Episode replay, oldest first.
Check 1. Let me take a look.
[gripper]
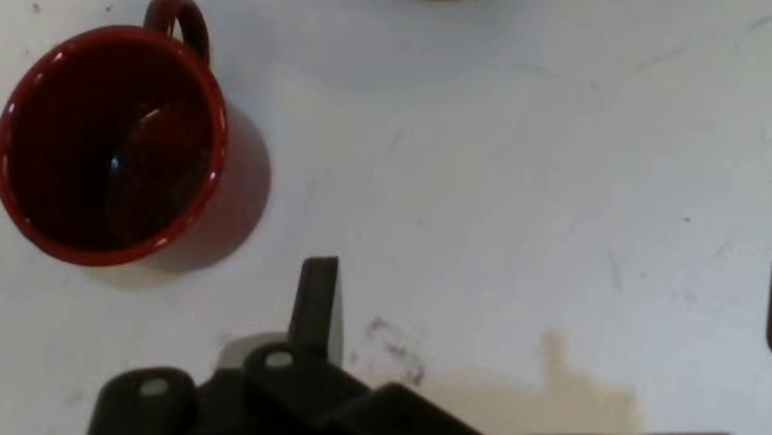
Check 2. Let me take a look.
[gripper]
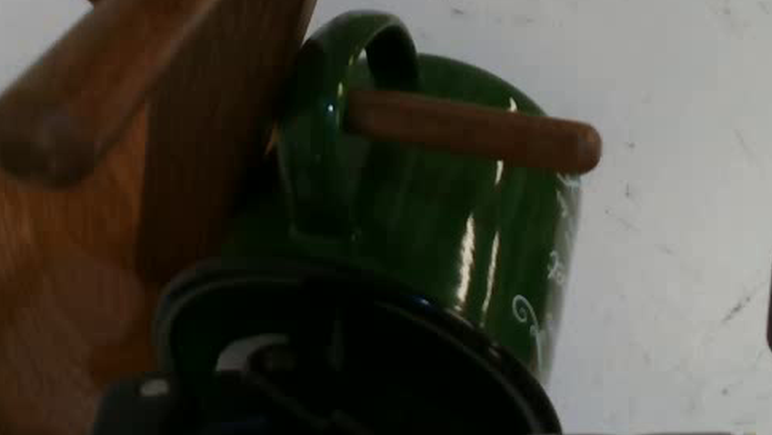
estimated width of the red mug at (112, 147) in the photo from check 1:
10 cm
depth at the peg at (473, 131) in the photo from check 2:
16 cm
